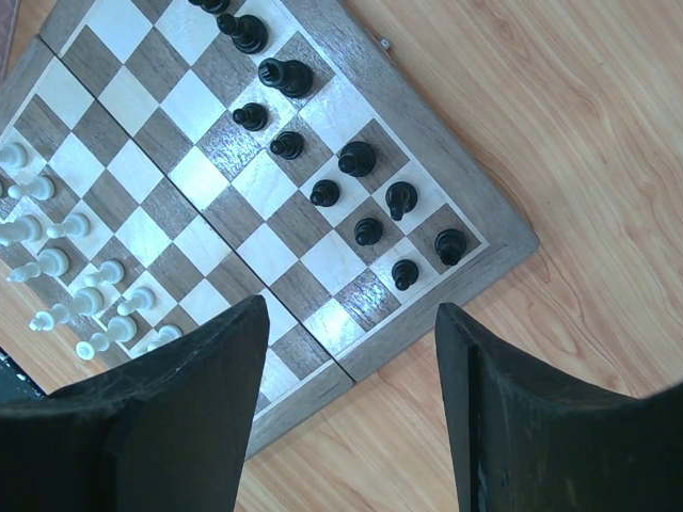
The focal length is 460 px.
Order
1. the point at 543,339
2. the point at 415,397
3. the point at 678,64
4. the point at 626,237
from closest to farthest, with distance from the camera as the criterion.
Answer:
the point at 678,64 < the point at 626,237 < the point at 543,339 < the point at 415,397

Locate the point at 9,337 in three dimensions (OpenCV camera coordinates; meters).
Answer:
(-0.273, 0.067, 0.391)

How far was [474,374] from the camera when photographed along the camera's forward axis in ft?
0.298

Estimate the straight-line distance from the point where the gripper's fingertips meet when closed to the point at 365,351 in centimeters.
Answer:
14.6

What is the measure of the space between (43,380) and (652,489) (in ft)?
1.502

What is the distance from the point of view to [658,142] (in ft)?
0.787

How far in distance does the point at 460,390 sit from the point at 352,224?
17.3 cm

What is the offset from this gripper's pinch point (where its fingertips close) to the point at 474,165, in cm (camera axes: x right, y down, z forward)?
(6.9, -6.6, 9.4)

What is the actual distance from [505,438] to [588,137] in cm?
23.0

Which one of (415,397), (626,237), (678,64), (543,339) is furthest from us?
(415,397)

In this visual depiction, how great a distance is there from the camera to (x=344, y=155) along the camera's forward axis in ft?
0.777

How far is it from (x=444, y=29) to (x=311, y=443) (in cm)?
29.7

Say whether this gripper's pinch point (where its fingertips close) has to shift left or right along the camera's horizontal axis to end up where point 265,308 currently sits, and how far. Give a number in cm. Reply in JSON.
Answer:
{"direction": "left", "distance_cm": 2.7}

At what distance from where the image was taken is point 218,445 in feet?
0.328

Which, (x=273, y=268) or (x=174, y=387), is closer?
(x=174, y=387)

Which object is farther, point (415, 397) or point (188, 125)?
point (415, 397)

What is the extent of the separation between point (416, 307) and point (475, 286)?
0.037m

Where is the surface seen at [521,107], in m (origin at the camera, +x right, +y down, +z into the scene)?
(0.102, -0.084, 0.252)

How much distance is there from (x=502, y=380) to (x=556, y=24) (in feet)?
0.766

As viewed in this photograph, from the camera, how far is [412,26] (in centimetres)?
25.4

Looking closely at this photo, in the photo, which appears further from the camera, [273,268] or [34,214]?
[34,214]

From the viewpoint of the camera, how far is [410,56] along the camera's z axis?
0.847 feet

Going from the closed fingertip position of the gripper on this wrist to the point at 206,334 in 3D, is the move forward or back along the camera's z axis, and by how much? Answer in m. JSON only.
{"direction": "back", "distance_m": 0.039}

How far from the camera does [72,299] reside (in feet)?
1.035

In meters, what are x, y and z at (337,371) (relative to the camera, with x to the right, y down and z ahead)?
(-0.002, 0.075, 0.297)

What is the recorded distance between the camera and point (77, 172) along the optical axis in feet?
0.988

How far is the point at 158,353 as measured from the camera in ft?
0.324
